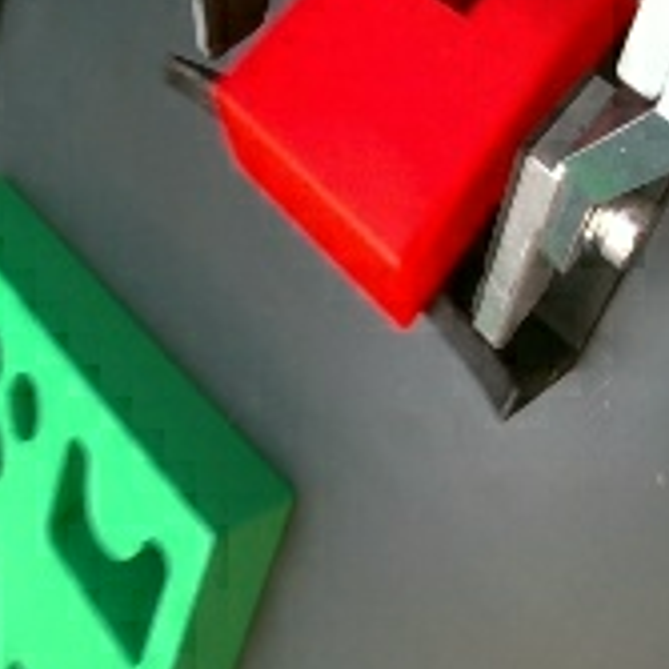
Camera distance of the dark fixture at column 534, row 370? Answer in a sentence.

The range from the camera to the dark fixture at column 534, row 370 is 15.1 cm.

Estimate the distance between the camera and the surface at column 130, row 370. Answer in a sentence.

Seen from the camera, the surface at column 130, row 370 lies at a depth of 26.2 cm.

The surface at column 526, row 634 closer than 30 cm to the lens? Reply YES or NO.

YES.

Does the surface at column 206, row 62 fall at a range of less than 12 cm from the camera? Reply YES or NO.

NO.

Which object has the greater depth, the surface at column 598, row 142 or the surface at column 346, row 554? Answer in a sentence.

Between the surface at column 598, row 142 and the surface at column 346, row 554, the greater distance from the camera belongs to the surface at column 346, row 554.

How far from the camera would you say the surface at column 358, row 282 is? Answer in a sentence.

From where the picture was taken, the surface at column 358, row 282 is about 15.4 cm away.

depth of the surface at column 458, row 546
Answer in a sentence.

Seen from the camera, the surface at column 458, row 546 lies at a depth of 22.1 cm.

